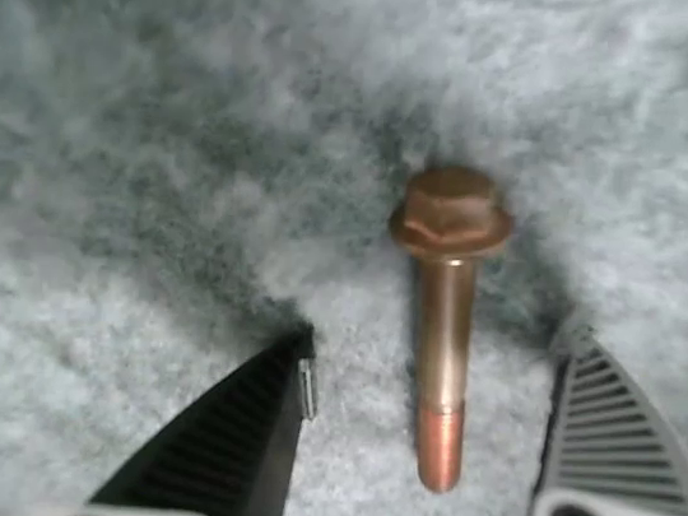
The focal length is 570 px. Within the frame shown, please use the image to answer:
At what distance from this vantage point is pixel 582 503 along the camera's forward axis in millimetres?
75

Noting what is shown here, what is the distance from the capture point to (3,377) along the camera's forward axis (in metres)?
0.126

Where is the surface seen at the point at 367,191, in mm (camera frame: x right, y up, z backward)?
(4, 12, -103)

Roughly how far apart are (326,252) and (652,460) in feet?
0.206

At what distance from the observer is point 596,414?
95mm

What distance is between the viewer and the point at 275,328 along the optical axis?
119 millimetres

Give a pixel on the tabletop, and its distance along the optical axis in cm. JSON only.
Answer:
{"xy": [88, 144], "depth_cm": 10.0}

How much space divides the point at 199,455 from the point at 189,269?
0.036m

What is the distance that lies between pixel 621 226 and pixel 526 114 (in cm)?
2.9

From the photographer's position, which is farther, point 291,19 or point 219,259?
point 219,259

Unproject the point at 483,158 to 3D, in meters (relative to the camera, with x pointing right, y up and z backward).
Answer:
(0.024, 0.017, -0.100)

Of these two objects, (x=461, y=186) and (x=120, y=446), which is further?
(x=120, y=446)

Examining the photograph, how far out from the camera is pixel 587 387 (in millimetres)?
101

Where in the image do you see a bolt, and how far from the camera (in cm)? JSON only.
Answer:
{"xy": [447, 298], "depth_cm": 10.5}

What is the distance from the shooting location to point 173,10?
90mm

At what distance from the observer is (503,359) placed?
0.121m

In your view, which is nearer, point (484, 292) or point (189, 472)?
point (189, 472)

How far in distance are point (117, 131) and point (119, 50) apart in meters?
0.014

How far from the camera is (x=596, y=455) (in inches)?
3.42
